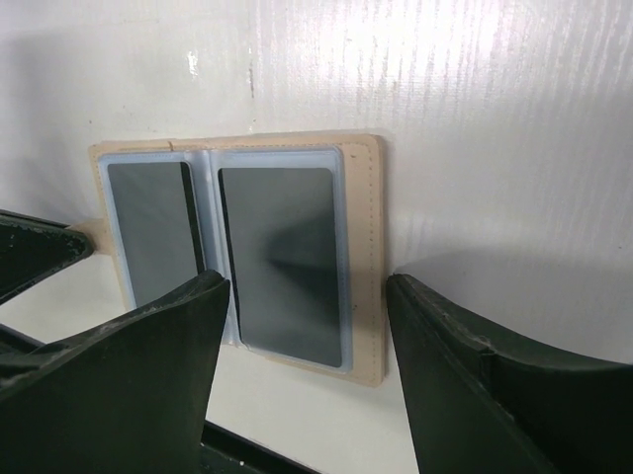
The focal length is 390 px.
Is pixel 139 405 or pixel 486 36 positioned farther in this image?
pixel 486 36

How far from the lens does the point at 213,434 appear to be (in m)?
0.237

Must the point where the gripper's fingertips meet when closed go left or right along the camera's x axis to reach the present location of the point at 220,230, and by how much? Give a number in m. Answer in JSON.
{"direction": "left", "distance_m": 0.040}

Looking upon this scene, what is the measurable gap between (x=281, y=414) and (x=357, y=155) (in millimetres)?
141

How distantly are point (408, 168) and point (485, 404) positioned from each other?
8.8 cm

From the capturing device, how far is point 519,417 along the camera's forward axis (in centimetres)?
5.9

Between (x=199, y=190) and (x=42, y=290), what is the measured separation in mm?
188

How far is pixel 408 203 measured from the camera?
14.2 cm

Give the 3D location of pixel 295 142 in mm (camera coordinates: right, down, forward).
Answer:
(-8, -37, 156)

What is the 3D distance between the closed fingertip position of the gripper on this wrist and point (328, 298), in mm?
17

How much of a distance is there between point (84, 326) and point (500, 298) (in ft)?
0.860

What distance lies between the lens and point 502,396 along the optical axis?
63 mm

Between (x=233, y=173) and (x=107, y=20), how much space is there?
0.325 ft

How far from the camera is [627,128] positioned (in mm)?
108

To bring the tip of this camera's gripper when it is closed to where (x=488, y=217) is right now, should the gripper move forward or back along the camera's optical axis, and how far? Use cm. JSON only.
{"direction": "back", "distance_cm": 1.8}

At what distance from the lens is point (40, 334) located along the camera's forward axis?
11.71 inches

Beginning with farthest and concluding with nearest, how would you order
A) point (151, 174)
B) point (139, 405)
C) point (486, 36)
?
point (151, 174) → point (486, 36) → point (139, 405)

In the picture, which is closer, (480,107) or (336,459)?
(480,107)

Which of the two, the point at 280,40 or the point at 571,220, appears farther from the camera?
the point at 280,40

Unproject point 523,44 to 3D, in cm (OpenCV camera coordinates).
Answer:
(6.2, -5.6, 11.3)

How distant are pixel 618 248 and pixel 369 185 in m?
0.080

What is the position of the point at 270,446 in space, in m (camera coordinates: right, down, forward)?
(-0.024, 0.118, 0.214)

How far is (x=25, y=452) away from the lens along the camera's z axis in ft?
0.165

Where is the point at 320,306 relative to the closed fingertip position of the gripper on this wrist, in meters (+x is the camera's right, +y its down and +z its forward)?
(0.005, 0.012, 0.015)

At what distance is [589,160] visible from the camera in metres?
0.114

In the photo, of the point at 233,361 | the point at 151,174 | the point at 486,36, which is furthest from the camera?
the point at 233,361

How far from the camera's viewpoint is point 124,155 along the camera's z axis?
0.188 metres
